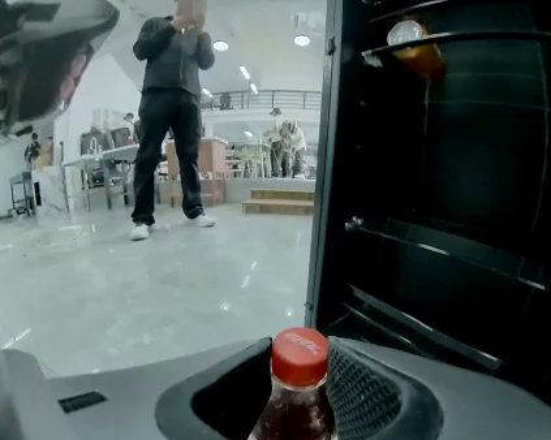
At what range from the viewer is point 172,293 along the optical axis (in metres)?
0.538

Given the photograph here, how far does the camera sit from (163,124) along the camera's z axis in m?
1.039

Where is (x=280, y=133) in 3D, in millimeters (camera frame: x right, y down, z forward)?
(85, -1919, 4242)

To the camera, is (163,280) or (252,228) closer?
(163,280)

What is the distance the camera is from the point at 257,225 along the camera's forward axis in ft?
4.475

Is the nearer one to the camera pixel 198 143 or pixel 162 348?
pixel 162 348

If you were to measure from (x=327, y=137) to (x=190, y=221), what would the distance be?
4.679ft

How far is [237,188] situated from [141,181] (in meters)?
1.456

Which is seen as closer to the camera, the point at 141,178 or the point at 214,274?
the point at 214,274

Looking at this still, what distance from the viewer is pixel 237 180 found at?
246.0cm

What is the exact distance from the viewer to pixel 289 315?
0.446 metres

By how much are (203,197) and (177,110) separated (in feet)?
4.114

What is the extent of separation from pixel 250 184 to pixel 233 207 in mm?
462

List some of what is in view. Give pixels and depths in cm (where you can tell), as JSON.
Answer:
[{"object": "person", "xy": [171, 86], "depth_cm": 97.0}, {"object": "bottle", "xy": [295, 417]}]

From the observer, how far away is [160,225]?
4.516ft

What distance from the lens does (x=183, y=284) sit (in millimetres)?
593

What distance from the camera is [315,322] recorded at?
1.014ft

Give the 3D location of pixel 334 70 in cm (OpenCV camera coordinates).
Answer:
(7.9, -22.4, 25.1)
